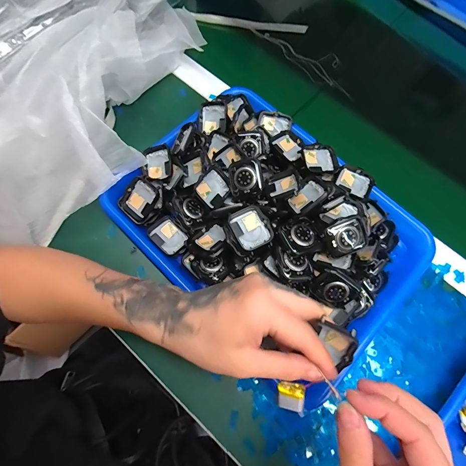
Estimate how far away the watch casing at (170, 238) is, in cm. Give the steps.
Edge pixels: (157, 221), (182, 249)
Real size ≈ 4.4 cm
Apparent size = √((182 − 157)² + (249 − 221)²) = 38 px
Focal length ≈ 280 px
Depth = focal length × real size / apparent size = 280 × 4.4 / 38 = 32.4 cm
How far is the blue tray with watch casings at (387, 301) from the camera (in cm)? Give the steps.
Edge pixels: (155, 142), (371, 342)
Real size ≈ 33.6 cm
Apparent size = √((371 − 155)² + (342 − 142)²) = 294 px
Depth = focal length × real size / apparent size = 280 × 33.6 / 294 = 32.0 cm
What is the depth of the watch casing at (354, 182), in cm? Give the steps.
Edge pixels: (337, 173), (371, 190)
Real size ≈ 4.5 cm
Apparent size = √((371 − 337)² + (190 − 173)²) = 38 px
Depth = focal length × real size / apparent size = 280 × 4.5 / 38 = 33.2 cm
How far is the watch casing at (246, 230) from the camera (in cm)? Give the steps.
Edge pixels: (227, 240), (268, 220)
Real size ≈ 4.7 cm
Apparent size = √((268 − 227)² + (240 − 220)²) = 46 px
Depth = focal length × real size / apparent size = 280 × 4.7 / 46 = 28.6 cm
